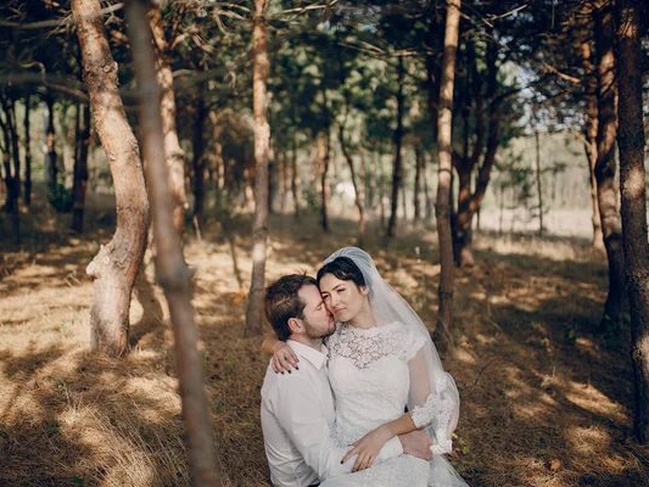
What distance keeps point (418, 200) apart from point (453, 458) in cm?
1872

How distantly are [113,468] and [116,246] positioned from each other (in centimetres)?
242

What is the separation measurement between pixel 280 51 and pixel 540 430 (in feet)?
45.8

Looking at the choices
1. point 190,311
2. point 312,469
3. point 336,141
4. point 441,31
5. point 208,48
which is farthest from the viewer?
point 336,141

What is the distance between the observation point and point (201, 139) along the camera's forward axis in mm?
13757

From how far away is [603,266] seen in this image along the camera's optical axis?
11.0m

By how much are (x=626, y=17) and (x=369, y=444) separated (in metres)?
4.57

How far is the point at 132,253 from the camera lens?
16.9ft

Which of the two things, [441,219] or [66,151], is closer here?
[441,219]

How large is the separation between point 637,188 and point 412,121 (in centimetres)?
1410

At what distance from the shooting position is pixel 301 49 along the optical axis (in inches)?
639

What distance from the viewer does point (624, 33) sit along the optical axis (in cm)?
457

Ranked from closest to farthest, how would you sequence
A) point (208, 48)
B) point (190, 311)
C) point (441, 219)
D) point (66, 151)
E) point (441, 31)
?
point (190, 311) < point (441, 219) < point (208, 48) < point (441, 31) < point (66, 151)

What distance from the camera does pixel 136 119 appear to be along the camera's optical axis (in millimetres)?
16013

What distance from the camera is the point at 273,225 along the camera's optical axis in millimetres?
18350

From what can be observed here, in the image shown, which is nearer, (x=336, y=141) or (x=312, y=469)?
(x=312, y=469)

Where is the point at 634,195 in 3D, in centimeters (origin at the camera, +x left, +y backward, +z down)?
(-291, -445, -45)

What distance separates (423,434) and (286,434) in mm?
871

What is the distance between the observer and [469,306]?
27.5 ft

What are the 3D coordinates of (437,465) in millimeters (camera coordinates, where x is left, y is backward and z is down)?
(-804, -3345, 1581)

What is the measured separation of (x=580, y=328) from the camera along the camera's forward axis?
7500 mm

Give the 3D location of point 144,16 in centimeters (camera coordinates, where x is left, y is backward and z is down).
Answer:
(33, -85, -42)

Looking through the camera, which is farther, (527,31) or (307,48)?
(307,48)
